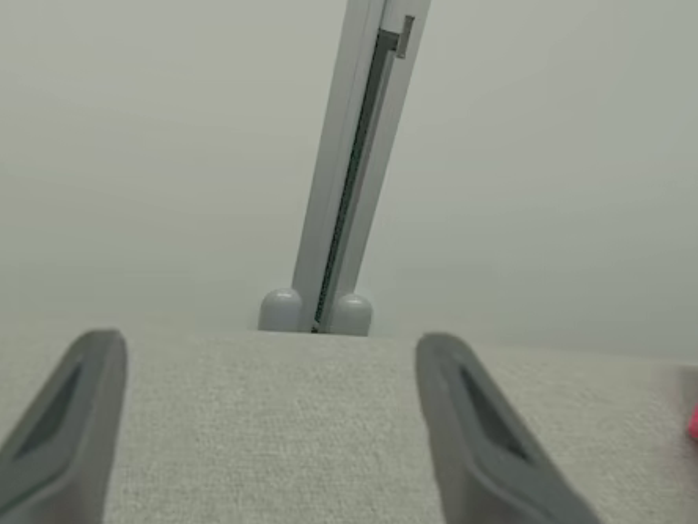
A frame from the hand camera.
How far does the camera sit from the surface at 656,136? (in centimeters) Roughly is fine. 76 centimeters
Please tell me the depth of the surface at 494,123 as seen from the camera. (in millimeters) 725 millimeters
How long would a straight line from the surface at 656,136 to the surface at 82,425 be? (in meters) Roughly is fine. 0.76 meters
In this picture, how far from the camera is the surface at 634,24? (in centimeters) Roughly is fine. 71 centimeters
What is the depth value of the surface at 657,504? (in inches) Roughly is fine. 13 inches
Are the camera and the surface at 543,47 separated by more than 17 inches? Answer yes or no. yes
